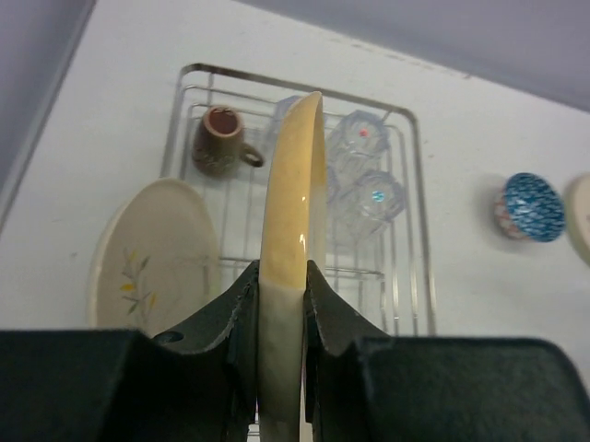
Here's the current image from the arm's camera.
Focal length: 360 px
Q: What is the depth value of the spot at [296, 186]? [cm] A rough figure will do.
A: Somewhere near 12 cm.
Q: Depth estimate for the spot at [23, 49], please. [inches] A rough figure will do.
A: The depth is 18 in.
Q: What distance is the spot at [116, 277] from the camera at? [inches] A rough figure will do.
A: Approximately 10 in.
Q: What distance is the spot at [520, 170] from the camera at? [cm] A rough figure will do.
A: About 66 cm.
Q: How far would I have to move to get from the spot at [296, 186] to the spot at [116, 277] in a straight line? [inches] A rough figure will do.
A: Close to 8 in.
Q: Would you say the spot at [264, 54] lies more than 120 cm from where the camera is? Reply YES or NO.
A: NO
